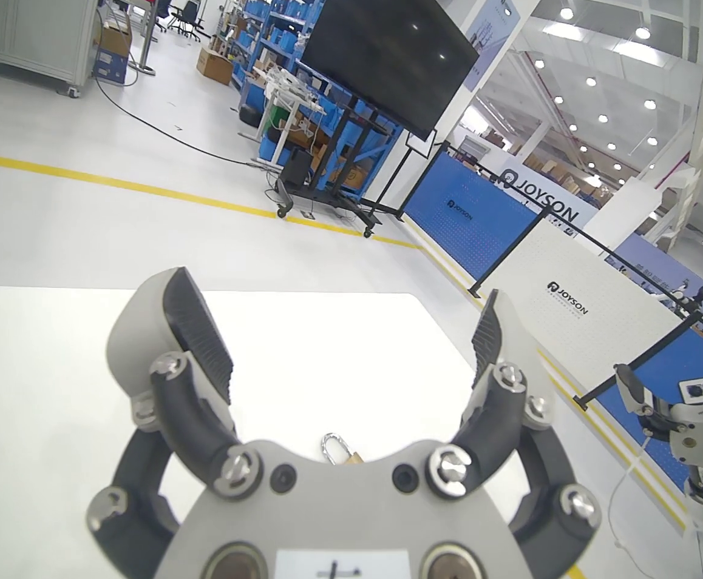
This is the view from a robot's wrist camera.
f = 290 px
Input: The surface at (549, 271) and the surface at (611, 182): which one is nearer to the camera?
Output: The surface at (549, 271)
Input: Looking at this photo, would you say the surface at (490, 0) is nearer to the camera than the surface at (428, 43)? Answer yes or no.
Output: No
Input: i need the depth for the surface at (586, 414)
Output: 2.51 meters
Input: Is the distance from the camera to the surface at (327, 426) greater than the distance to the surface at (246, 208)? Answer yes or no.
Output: No
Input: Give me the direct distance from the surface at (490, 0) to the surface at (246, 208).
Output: 2.96 meters
